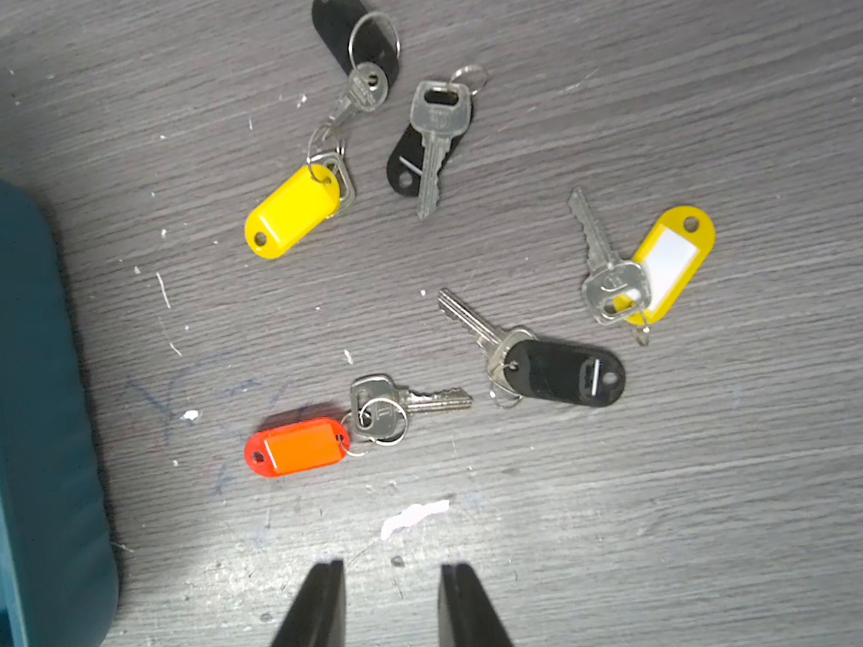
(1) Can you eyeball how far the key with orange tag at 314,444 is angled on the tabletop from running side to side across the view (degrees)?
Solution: about 13 deg
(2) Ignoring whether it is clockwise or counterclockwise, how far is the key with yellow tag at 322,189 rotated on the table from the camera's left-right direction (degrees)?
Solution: about 40 deg
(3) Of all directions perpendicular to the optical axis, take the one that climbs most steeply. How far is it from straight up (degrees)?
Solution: about 82 deg
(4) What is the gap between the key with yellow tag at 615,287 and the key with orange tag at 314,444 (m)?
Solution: about 0.116 m
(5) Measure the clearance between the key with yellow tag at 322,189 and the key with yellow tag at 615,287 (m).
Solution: about 0.092 m
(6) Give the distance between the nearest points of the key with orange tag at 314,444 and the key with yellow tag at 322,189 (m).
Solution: about 0.070 m
